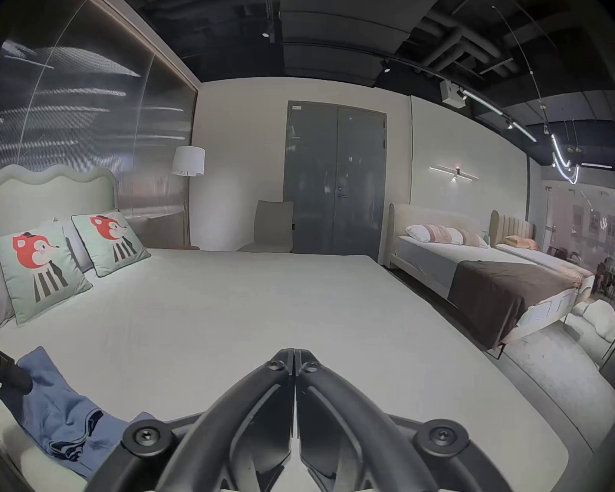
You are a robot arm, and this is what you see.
Depth reading at the spot at x=170, y=348, in feet? Reply in plain English.
=> Depth: 1.3 feet.
What's the distance to the spot at x=176, y=224 from the camera position, in feet? Reply in plain English.
=> Close to 7.8 feet.
In this picture, how far from the camera is the spot at x=302, y=276, in feet? Reply in plain English.
=> That's 3.1 feet.
Range to the spot at x=411, y=271, in feet? Reply in plain English.
=> Roughly 7.6 feet from the viewpoint.
Find the distance between the spot at x=426, y=96 and the camera. [feet] Reply in plain English.
=> It's about 8.6 feet away.
What depth would a depth sensor at the camera report for the spot at x=464, y=240, in feet? Reply in plain English.
=> The spot at x=464, y=240 sits about 8.1 feet away.
What's the range from the camera to the spot at x=124, y=164, in feet? Reply in plain English.
=> Depth: 4.3 feet.
